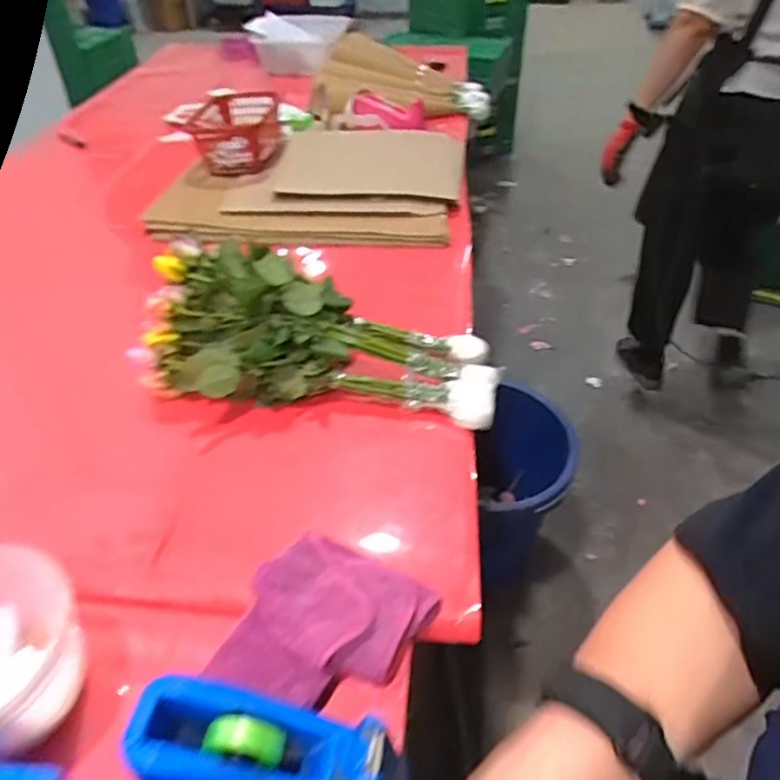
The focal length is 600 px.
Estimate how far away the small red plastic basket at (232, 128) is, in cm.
149.6
